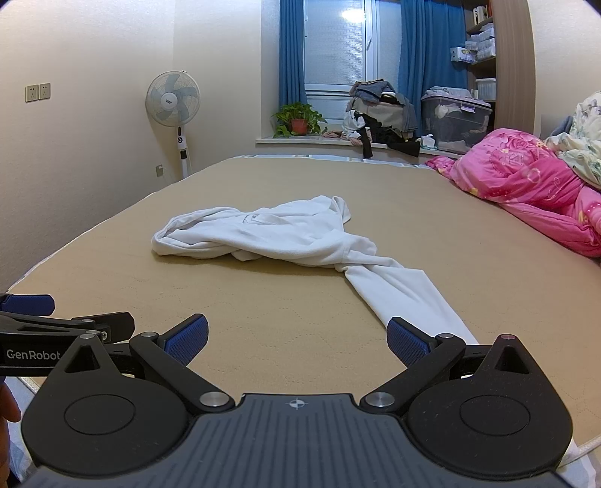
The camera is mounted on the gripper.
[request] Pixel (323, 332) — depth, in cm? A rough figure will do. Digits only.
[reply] 33
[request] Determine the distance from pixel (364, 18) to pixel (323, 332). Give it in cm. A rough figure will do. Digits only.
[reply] 290
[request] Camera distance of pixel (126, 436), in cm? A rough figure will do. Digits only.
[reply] 4
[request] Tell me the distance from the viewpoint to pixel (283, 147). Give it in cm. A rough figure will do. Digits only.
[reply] 200
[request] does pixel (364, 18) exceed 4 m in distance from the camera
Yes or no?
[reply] no
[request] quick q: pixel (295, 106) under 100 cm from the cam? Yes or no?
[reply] no
